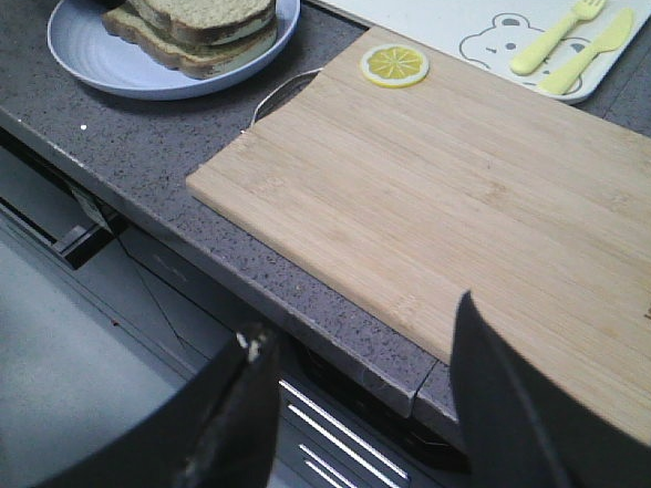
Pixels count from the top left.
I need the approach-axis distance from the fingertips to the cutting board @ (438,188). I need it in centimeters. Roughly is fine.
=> 27 cm
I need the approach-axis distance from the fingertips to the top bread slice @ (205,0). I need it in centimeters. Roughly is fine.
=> 40 cm
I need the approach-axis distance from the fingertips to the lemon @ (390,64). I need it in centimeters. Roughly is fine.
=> 38 cm
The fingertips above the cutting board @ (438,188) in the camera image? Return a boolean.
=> false
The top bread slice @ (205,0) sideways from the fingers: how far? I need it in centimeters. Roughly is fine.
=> 13 cm to the left
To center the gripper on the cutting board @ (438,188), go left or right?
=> right
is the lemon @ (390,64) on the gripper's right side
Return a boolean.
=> true
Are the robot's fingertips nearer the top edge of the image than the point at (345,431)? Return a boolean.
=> true
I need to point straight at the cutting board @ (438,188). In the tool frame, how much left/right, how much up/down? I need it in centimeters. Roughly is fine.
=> 6 cm to the right / 5 cm down
